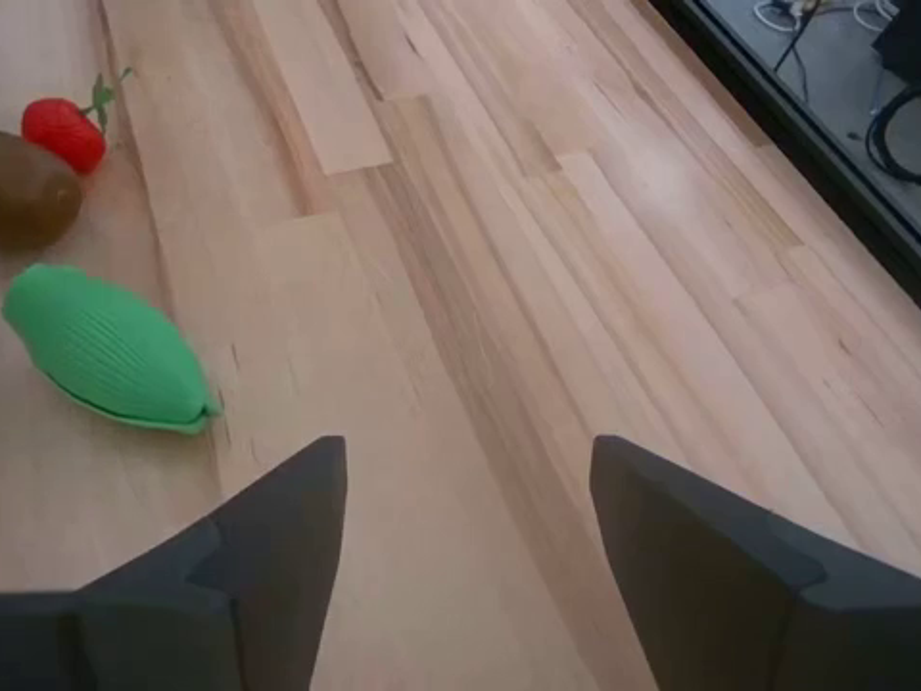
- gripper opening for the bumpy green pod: 45 millimeters
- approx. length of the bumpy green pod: 93 millimeters
